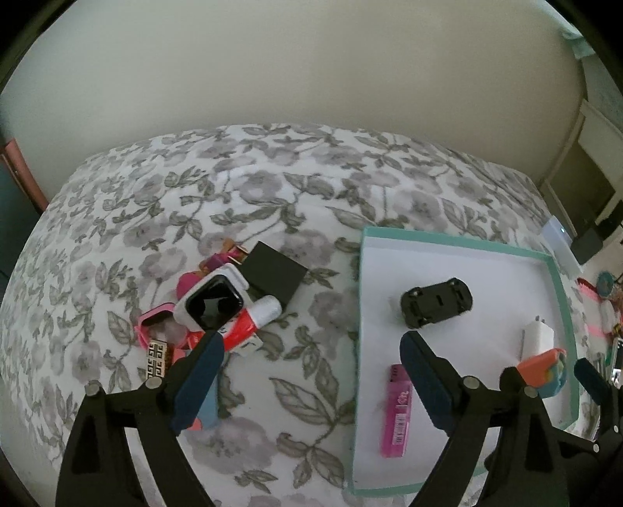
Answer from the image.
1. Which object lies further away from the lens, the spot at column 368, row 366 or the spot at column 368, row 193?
The spot at column 368, row 193.
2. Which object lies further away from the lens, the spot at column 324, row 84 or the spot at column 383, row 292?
The spot at column 324, row 84.
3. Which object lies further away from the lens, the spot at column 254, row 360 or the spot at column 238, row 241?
The spot at column 238, row 241.
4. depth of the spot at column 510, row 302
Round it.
20 centimeters.
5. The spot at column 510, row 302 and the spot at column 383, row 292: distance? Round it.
16 centimeters.
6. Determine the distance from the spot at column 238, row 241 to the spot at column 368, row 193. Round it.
16 centimeters.
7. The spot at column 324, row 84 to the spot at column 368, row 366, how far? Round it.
45 centimeters.
